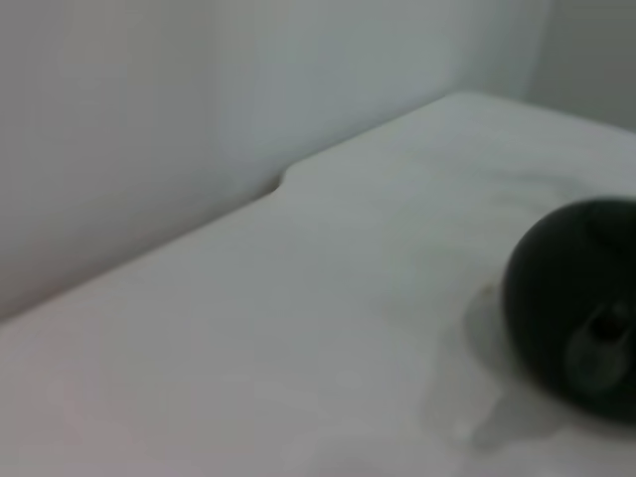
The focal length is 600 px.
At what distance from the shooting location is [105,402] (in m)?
0.30

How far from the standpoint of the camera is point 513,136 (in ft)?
2.18

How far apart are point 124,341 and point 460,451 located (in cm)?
18.6

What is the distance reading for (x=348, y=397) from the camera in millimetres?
314

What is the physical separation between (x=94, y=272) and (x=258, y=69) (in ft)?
0.64

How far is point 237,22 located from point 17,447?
305 mm

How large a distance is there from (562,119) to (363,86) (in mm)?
281

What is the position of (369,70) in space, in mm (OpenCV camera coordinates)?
(56, -167, 590)

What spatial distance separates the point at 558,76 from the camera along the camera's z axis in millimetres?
879

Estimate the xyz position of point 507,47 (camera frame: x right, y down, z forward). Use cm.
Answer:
(26.4, -26.2, 82.2)

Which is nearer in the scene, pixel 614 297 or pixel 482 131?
pixel 614 297

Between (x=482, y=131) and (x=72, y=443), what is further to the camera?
(x=482, y=131)

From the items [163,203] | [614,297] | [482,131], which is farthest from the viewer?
[482,131]

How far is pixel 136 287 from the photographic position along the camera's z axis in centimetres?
38.2

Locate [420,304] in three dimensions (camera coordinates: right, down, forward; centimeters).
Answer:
(7.0, 4.1, 38.7)

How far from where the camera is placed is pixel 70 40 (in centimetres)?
34.3

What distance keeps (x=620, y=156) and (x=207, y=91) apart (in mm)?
444

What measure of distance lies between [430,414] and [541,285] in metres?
0.09

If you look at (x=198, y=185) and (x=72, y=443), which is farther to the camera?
(x=198, y=185)

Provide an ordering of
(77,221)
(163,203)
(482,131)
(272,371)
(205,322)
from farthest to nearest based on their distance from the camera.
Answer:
1. (482,131)
2. (163,203)
3. (77,221)
4. (205,322)
5. (272,371)

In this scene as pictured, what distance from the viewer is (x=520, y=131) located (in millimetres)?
681

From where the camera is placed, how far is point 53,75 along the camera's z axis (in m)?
0.34

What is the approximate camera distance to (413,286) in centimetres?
40.4
